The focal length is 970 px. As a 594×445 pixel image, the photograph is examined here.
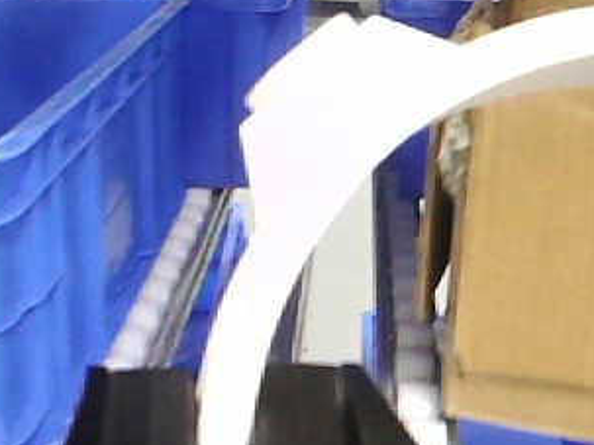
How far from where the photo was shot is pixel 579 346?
473 mm

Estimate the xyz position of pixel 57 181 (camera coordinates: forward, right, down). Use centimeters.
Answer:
(43.3, -10.7, -1.8)

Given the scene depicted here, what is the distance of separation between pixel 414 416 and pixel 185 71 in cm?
34.8

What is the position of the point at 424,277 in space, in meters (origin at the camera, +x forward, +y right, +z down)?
(0.518, 0.066, 0.028)

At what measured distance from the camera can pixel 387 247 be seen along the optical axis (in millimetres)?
726

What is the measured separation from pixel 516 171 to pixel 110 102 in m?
0.217

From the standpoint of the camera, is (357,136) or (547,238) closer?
(357,136)

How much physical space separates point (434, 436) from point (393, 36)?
40.1cm

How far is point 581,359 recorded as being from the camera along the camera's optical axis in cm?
47.5

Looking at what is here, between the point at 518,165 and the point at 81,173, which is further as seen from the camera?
the point at 81,173

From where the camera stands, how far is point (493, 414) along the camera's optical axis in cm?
50.1

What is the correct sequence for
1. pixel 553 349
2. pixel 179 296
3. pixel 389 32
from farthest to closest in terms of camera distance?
pixel 179 296
pixel 553 349
pixel 389 32

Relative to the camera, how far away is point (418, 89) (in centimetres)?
10.4

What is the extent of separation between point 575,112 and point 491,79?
1.137 feet

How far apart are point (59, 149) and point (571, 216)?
0.233 meters

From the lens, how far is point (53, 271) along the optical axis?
43.3 centimetres

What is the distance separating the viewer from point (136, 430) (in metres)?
0.099

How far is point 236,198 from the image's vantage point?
2.789 ft

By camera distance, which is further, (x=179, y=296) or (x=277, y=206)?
(x=179, y=296)

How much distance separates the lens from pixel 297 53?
14.4cm

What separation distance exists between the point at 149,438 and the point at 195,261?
2.059 feet

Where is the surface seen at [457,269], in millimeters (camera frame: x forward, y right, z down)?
(477, 77, 22)

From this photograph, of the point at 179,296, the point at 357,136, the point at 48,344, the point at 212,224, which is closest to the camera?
the point at 357,136
